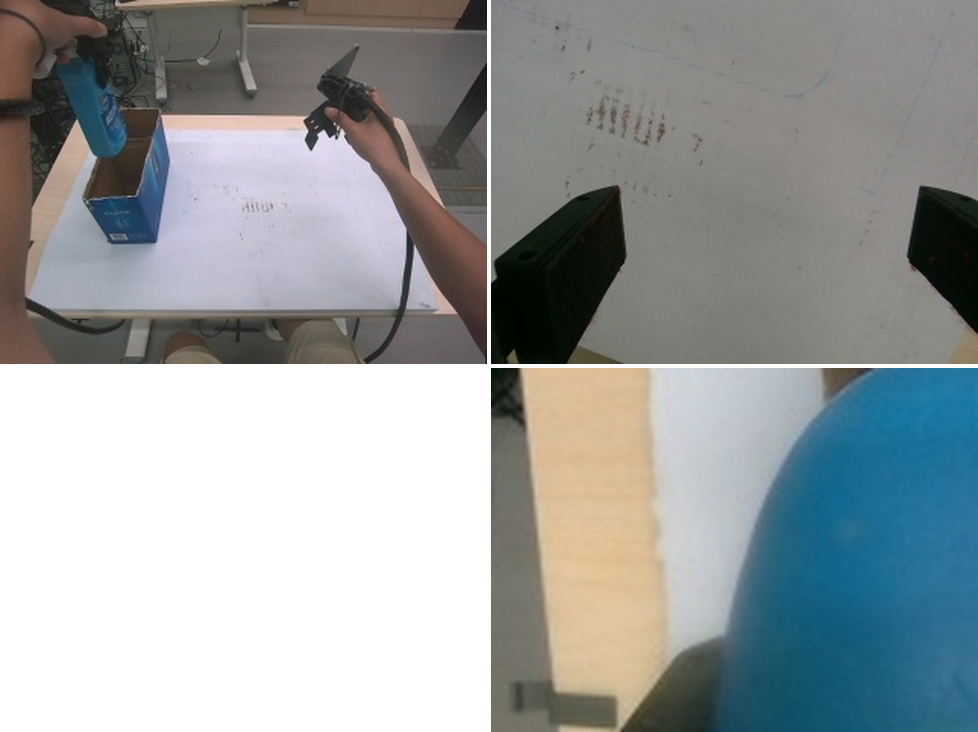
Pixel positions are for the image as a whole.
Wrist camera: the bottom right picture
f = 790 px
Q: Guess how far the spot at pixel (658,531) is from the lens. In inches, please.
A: 19.2 in
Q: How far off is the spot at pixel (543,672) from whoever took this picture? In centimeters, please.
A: 132.4 cm
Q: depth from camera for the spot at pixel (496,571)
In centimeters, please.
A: 134.6 cm
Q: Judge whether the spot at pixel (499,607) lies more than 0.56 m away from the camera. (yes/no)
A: Yes
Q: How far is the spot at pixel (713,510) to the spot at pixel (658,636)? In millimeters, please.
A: 90 mm
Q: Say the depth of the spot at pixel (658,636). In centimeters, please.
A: 50.5 cm
